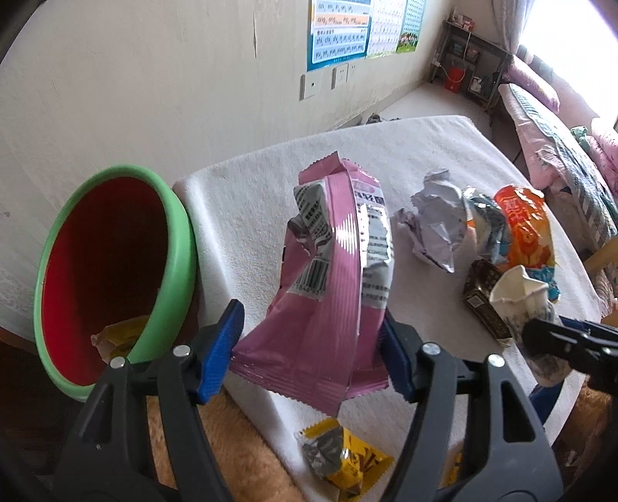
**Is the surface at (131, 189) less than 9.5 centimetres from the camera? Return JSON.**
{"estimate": false}

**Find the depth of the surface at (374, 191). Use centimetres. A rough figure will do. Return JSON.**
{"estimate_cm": 11}

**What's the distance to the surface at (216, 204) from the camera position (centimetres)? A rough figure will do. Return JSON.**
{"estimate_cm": 22}

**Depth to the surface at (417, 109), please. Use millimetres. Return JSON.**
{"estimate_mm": 1244}

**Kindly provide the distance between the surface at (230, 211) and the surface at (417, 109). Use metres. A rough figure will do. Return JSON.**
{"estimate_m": 1.55}

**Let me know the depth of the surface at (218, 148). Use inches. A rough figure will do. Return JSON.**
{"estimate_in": 19}

